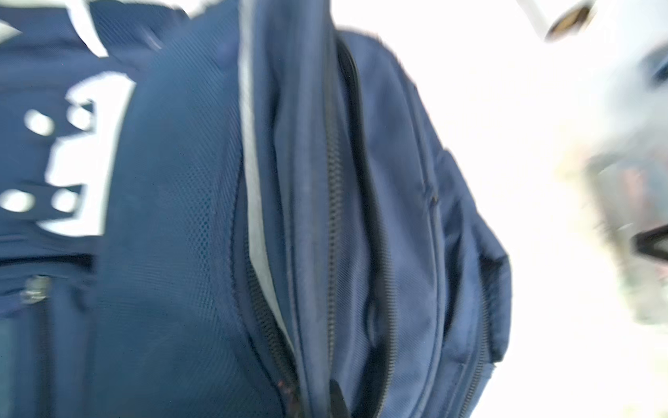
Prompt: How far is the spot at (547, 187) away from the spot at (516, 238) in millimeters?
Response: 62 mm

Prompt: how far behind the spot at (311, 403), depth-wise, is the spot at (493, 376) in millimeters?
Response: 146 mm

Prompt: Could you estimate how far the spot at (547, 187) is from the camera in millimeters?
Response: 278 mm

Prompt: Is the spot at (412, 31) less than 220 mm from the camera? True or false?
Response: false

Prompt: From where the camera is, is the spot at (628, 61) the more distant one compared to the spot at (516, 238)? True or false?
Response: true

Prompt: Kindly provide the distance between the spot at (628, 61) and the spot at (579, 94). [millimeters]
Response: 75 mm

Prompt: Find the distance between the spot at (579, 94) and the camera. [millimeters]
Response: 316 mm

